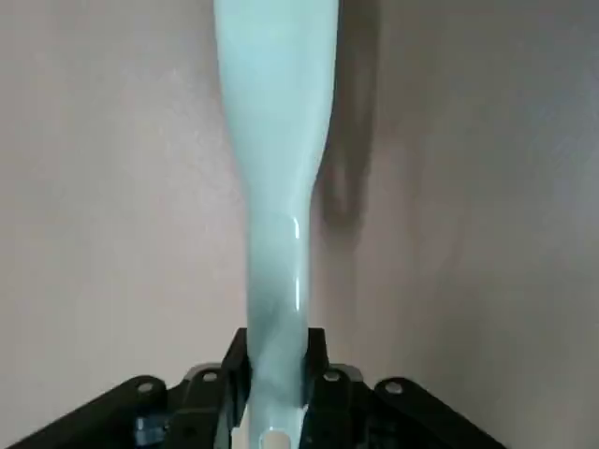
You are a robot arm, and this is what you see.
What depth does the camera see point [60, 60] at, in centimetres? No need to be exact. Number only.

20

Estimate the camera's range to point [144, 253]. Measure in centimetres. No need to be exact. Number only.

26

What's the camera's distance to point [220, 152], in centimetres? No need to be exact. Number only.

22

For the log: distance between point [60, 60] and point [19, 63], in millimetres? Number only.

24

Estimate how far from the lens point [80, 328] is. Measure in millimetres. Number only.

294

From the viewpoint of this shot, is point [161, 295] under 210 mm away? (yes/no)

no

